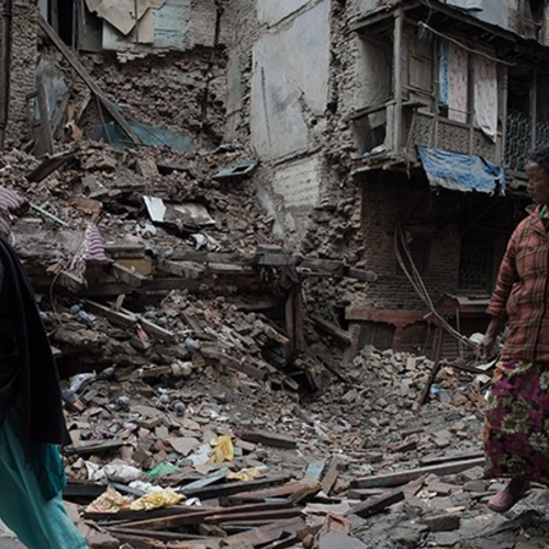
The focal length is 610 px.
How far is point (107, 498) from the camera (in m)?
4.117
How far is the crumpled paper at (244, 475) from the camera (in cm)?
508.6
